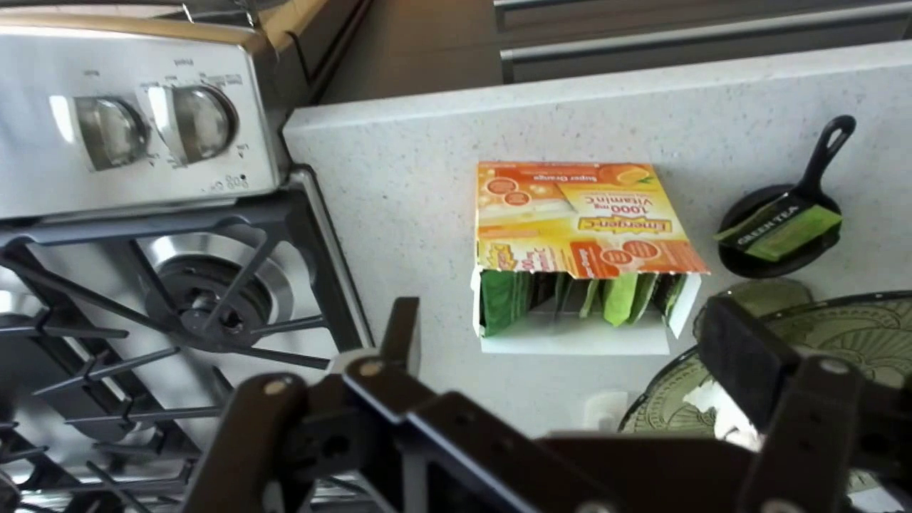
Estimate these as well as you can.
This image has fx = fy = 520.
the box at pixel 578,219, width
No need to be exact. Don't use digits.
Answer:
Fourteen centimetres
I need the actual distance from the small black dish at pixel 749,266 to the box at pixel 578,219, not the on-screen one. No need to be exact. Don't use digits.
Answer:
Twenty centimetres
